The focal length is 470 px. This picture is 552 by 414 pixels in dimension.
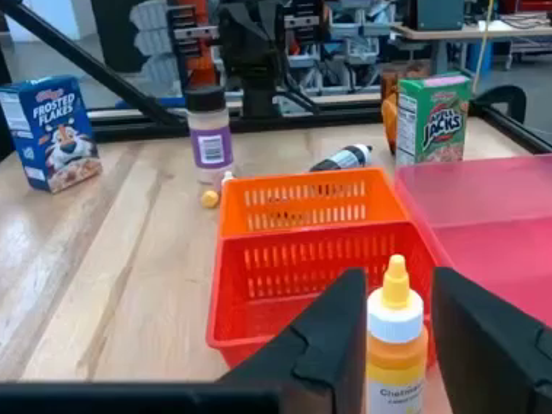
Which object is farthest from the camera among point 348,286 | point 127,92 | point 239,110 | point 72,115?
point 239,110

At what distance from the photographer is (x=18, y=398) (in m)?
0.04

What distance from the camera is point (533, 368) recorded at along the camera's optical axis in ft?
0.19

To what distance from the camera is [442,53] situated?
2390 millimetres

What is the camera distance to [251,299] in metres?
0.38

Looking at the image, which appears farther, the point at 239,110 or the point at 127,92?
the point at 239,110

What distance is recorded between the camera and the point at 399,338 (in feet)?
0.71

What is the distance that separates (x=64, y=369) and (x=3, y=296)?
12.2 centimetres

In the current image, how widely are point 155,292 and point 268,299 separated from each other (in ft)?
0.32

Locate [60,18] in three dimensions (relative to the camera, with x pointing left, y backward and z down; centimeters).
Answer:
(207.5, -498.6, -184.8)

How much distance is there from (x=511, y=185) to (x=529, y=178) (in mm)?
19

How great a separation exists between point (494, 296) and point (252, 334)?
280mm

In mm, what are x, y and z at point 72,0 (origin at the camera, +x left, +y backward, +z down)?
(1941, -4912, -1997)

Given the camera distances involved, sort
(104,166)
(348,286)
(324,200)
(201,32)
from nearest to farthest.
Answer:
(348,286) → (324,200) → (201,32) → (104,166)

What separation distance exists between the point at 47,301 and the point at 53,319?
0.03 metres

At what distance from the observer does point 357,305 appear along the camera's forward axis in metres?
0.08

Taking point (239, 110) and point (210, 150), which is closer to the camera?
point (210, 150)

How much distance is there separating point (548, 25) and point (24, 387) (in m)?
2.71

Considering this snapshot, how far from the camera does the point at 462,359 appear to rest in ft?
0.26

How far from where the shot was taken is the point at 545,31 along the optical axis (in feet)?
6.88

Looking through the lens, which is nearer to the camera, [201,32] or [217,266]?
[217,266]

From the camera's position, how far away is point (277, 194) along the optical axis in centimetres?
46.6

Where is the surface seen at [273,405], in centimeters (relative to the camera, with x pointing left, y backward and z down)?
(0.0, -3.5, 1.5)
